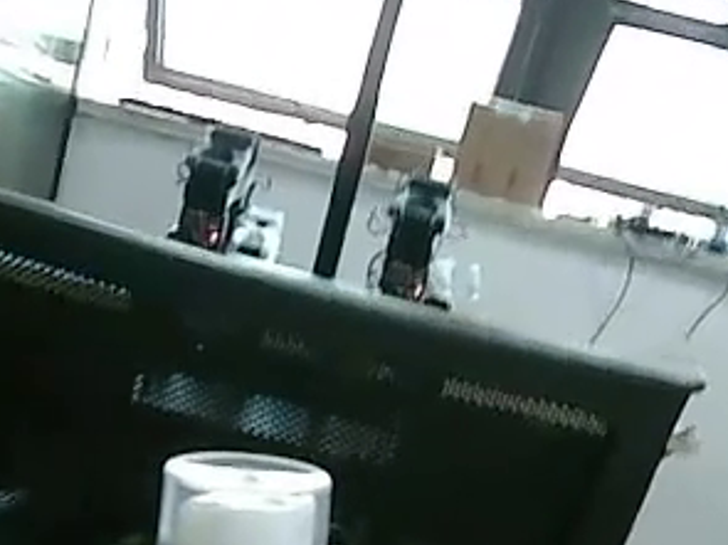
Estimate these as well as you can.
The depth of pixel (x=164, y=45) is 2.4 meters.
The camera depth at pixel (x=489, y=28) is 2.3 meters.
Pixel (x=210, y=94) has a depth from the camera of 2.4 meters.
A string stretched from pixel (x=554, y=144) to pixel (x=92, y=107) would measure 0.9 meters.
From where the picture was taken, pixel (x=92, y=107) is about 2.2 meters away.
As the crow flies, pixel (x=210, y=94) to pixel (x=489, y=28) is 0.6 meters.
The camera sees pixel (x=554, y=144) at a depth of 2.2 meters.
